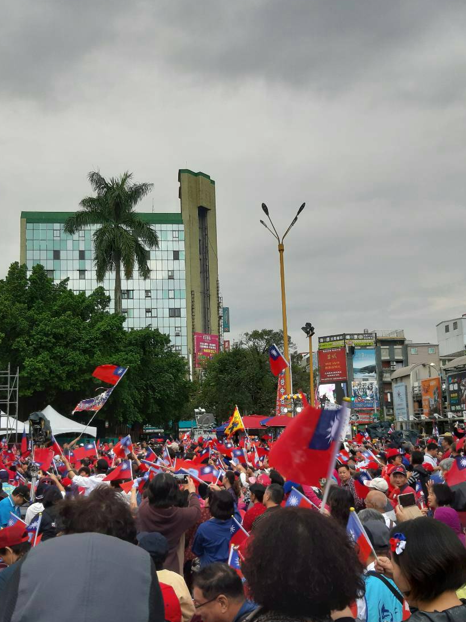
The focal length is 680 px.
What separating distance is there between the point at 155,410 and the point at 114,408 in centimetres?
692

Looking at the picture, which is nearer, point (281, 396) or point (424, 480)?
point (424, 480)

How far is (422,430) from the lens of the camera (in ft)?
210

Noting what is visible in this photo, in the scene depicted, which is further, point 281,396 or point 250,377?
point 250,377

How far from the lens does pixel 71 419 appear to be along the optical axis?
38383mm

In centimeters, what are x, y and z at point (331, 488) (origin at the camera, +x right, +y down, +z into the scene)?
(82, 149, 560)

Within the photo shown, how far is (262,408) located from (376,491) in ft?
158

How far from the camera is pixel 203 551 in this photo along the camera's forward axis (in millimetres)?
5809

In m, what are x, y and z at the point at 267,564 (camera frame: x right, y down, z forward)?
(0.10, 0.76, 1.99)

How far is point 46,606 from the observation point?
1.28 meters

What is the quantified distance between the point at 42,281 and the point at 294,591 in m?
41.1

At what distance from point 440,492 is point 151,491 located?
2945 mm

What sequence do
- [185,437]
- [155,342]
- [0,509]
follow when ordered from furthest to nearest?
[155,342], [185,437], [0,509]

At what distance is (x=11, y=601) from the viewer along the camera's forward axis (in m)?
1.33

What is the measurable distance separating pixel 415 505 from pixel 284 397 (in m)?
17.2

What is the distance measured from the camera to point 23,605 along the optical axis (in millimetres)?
1297

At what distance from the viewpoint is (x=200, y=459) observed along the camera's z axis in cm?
1425

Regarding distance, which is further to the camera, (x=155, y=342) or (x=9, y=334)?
(x=155, y=342)

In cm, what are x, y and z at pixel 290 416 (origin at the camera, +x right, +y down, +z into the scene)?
(180, 329, 2086)

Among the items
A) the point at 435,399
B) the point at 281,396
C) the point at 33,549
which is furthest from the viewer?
the point at 435,399

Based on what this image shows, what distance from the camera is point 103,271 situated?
147 feet

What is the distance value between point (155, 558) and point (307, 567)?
2329 millimetres

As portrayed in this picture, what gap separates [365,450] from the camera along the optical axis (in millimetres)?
14359
